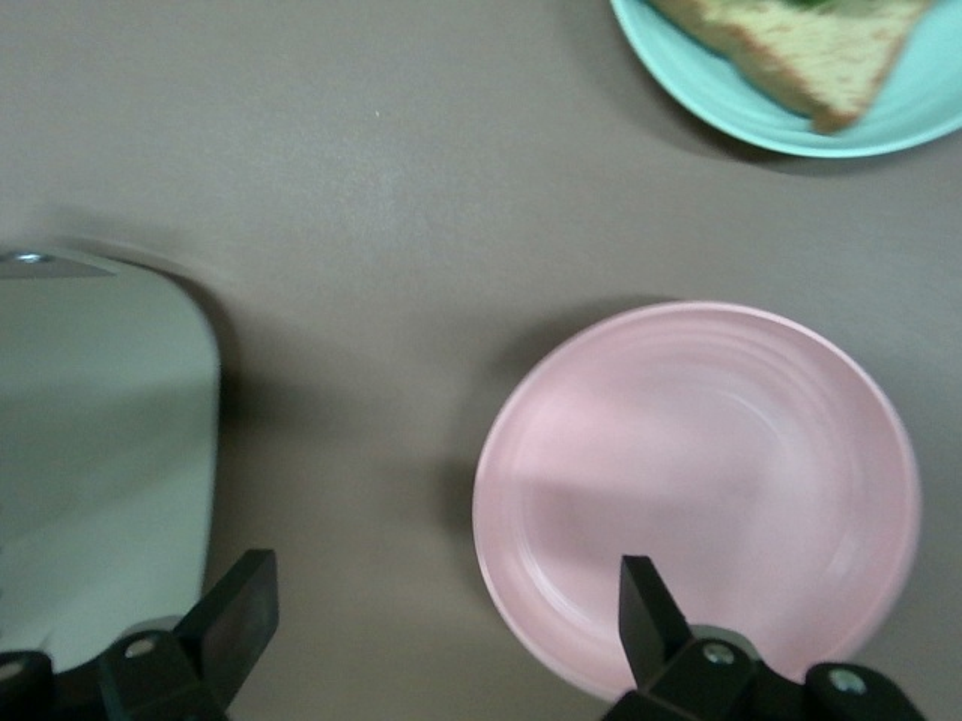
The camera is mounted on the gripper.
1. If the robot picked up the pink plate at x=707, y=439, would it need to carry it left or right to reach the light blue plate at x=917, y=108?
right
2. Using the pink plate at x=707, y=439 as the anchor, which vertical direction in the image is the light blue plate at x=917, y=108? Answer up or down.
up
